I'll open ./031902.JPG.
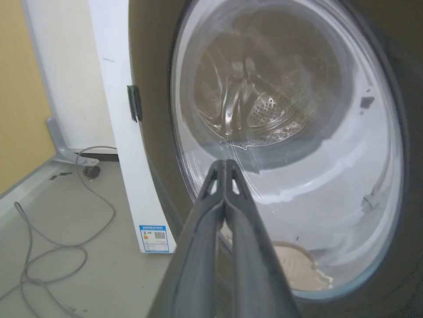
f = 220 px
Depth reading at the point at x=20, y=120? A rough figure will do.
About 837 millimetres.
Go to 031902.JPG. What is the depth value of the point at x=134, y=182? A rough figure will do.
About 510 millimetres.
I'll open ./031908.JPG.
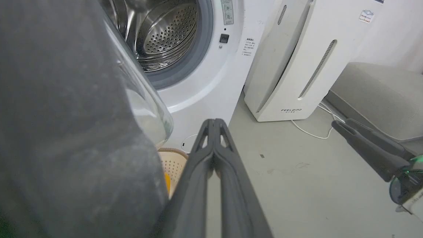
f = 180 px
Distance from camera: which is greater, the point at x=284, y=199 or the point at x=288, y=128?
The point at x=288, y=128.
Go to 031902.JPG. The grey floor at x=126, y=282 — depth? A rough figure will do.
About 602 millimetres.
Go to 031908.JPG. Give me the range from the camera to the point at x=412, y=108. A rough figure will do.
About 801 millimetres.
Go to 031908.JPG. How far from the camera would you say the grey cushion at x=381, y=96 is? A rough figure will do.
About 924 millimetres.
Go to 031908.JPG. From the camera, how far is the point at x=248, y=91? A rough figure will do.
About 1070 millimetres.
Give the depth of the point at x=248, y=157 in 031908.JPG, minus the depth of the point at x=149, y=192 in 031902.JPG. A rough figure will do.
294 millimetres.
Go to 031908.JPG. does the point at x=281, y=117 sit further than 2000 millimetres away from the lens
No.
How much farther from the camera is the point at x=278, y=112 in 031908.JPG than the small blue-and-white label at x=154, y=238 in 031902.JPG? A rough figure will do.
371 millimetres.
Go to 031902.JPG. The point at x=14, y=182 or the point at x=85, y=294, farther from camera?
The point at x=14, y=182.
